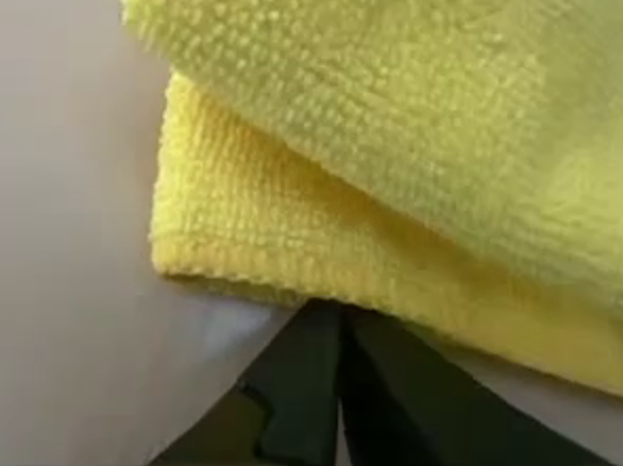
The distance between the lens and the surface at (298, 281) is 3.7 inches.
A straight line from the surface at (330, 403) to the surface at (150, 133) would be 2.2 inches long.
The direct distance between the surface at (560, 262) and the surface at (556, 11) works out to 1.4 inches.
